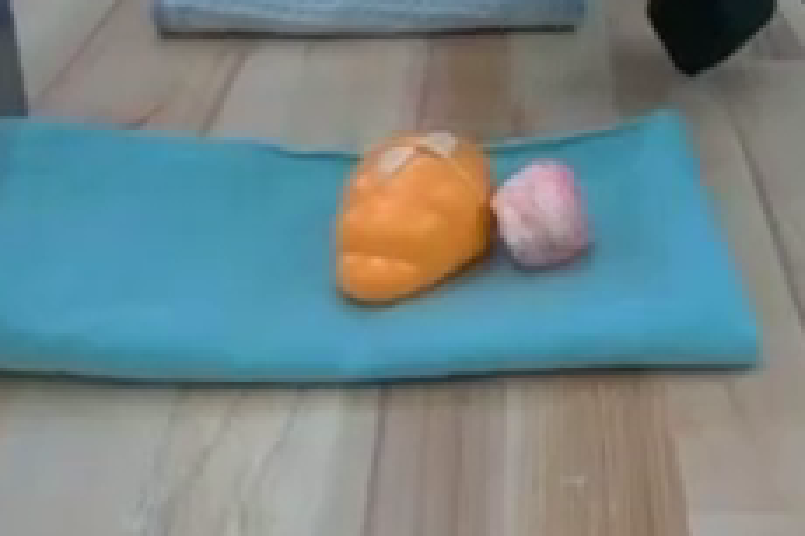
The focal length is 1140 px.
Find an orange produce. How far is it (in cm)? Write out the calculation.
Position in the image: (414, 197)
Endpoints: (414, 134), (414, 292)
Size in the image = 292 − 134 = 158 px
Actual size ≈ 4.8 cm
Distance = focal length × actual size / size in the image = 1140 × 4.8 / 158 = 34.6 cm
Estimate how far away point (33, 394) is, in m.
0.30
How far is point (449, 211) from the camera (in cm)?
32.9
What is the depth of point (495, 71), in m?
0.48
